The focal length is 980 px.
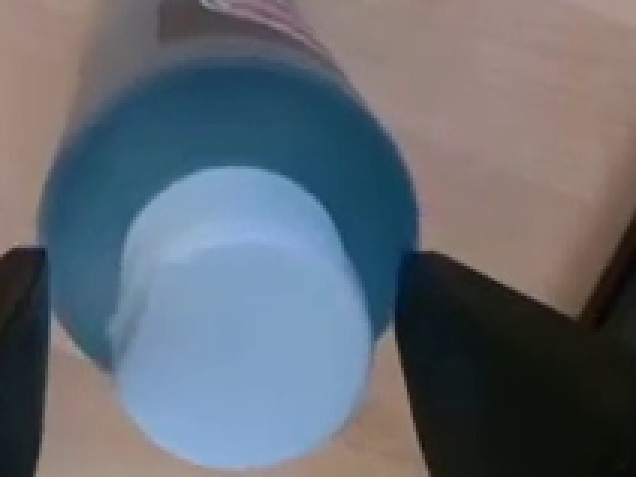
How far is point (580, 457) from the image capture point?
77mm

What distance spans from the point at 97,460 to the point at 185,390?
0.685 ft

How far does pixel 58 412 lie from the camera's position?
11.35 inches

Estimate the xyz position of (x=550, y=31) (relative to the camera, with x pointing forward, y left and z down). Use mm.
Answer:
(263, -59, -54)

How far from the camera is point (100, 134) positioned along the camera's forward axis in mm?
118

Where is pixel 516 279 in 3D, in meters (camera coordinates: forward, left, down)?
(0.292, -0.054, 0.010)

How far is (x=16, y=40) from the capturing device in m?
0.24

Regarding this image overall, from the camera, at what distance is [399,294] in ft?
0.37

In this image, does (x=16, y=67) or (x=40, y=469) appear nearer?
(x=16, y=67)

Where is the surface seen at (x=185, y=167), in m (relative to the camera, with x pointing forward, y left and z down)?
(0.113, 0.016, -0.008)

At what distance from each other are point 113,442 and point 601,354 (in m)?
0.23

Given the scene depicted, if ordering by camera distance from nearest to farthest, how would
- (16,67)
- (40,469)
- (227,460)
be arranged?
1. (227,460)
2. (16,67)
3. (40,469)

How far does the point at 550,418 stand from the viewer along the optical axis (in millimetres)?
81

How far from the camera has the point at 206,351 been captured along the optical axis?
10.0 cm

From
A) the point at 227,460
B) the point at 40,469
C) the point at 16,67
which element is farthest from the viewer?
the point at 40,469

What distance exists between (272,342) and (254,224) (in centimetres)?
1.2

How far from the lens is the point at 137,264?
0.10m

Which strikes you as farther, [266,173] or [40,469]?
[40,469]

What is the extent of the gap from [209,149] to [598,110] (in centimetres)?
18.3

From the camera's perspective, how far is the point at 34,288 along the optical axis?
0.09m

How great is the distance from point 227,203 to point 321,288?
1.3 centimetres

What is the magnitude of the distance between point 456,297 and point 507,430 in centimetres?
1.3
